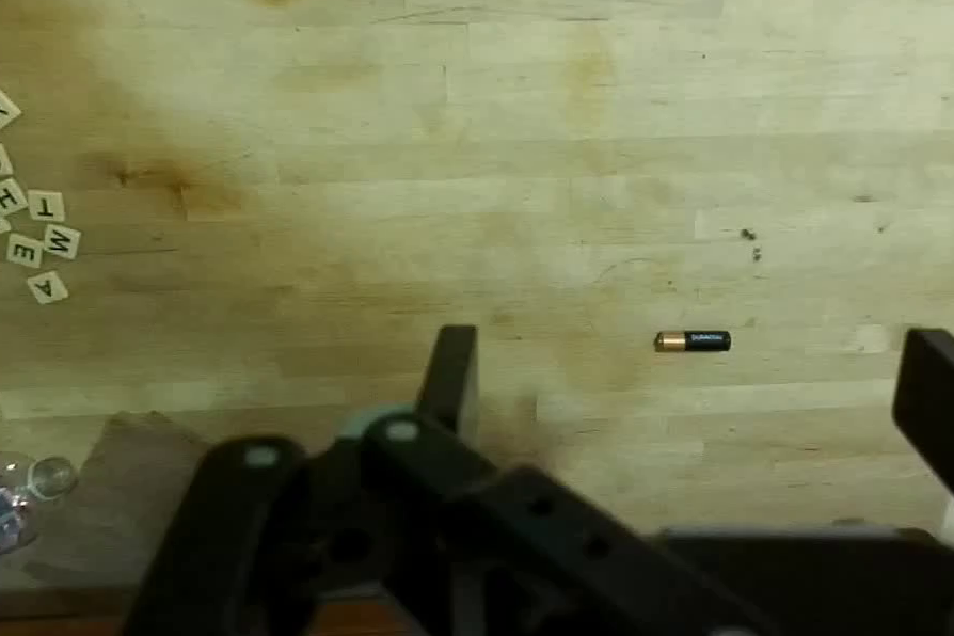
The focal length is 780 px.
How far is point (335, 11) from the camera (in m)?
0.44
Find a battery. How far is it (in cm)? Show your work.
Location: (694, 343)
Edges: (654, 341), (731, 341)
Apparent size = 731 - 654 = 77 px
Physical size ~ 5.4 cm
Distance from the camera = focal length * physical size / apparent size = 780 * 5.4 / 77 = 54.7 cm
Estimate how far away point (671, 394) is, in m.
0.57
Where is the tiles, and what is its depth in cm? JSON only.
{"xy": [6, 195], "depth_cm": 47.1}
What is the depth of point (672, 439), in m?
0.58
